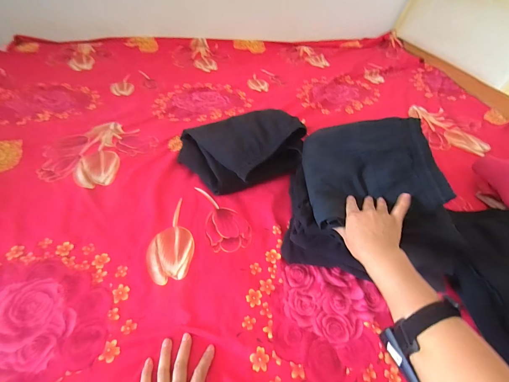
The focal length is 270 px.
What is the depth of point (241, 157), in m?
0.68
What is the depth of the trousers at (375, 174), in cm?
54.3
